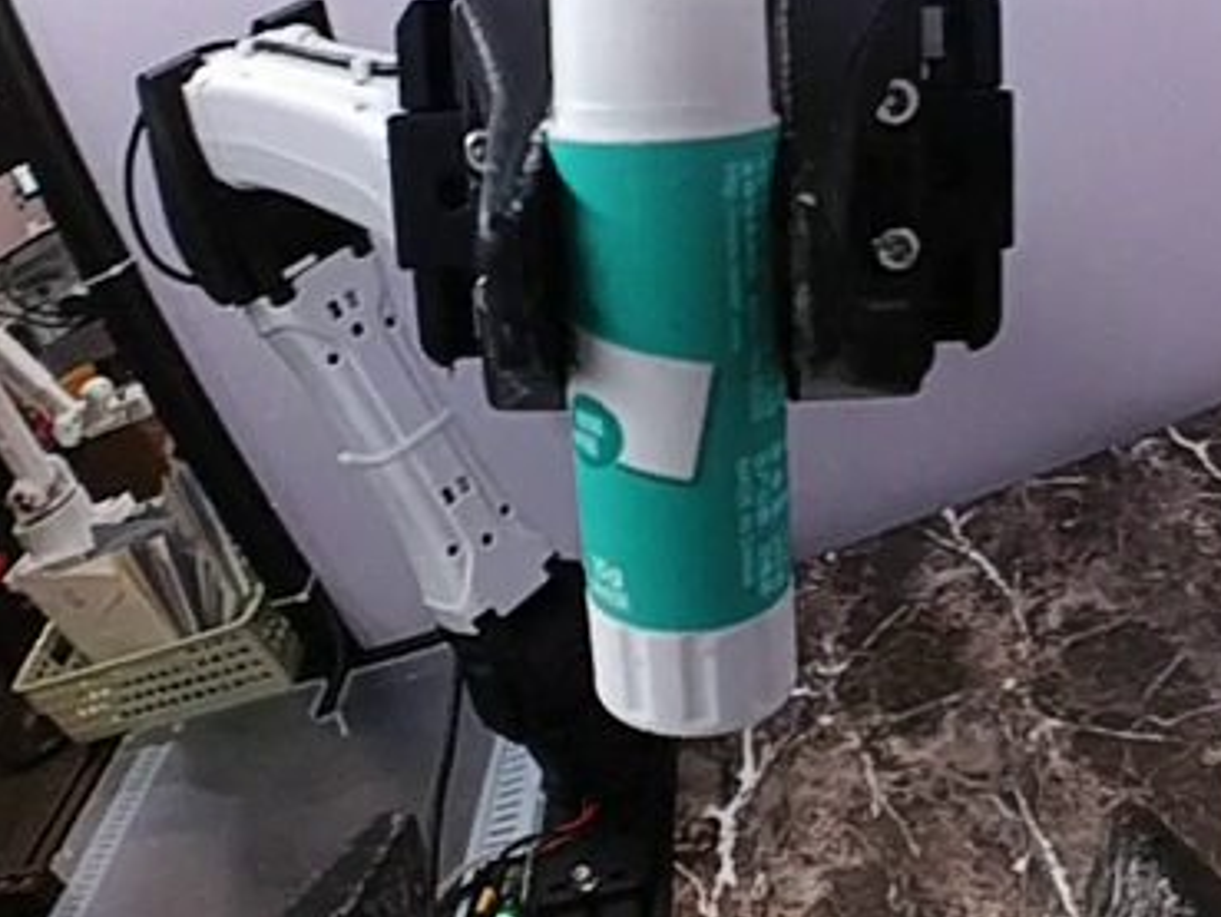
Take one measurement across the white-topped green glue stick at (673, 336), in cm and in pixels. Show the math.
Real size ≈ 1.9 cm
Edges: (578, 340), (776, 332)
Size in pixels = √((776 − 578)² + (340 − 332)²) = 198 px
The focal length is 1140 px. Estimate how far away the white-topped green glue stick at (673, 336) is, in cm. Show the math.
Depth = focal length × real size ÷ size in pixels = 1140 × 1.9 ÷ 198 = 10.9 cm
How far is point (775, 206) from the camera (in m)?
0.108
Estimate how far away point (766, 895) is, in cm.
49.8
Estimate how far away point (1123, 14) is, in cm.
68.7
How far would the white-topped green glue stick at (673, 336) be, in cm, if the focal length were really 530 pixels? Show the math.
Depth = focal length × real size ÷ size in pixels = 530 × 1.9 ÷ 198 = 5.1 cm
